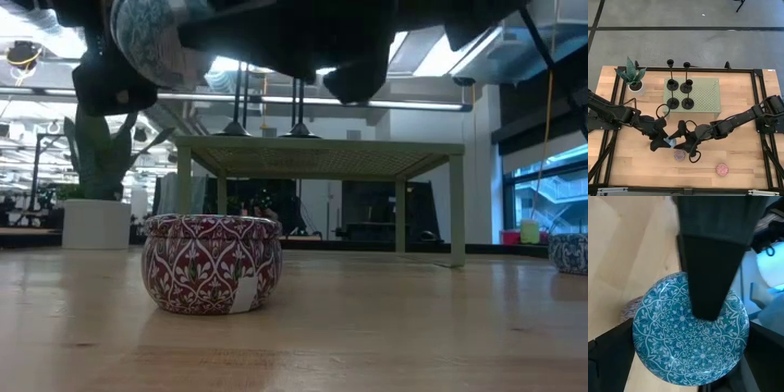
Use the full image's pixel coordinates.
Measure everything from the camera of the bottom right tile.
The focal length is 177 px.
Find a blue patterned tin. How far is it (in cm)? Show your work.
Pixel: (690, 336)
Endpoints: (655, 283), (724, 375)
Apparent span = sqrt((724 - 655)^2 + (375 - 283)^2) = 115 px
Actual span: about 5.9 cm
Distance = focal length * actual span / apparent span = 177 * 5.9 / 115 = 9.1 cm
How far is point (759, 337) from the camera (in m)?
0.084
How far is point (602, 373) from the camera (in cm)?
6.4
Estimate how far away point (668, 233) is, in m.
0.380
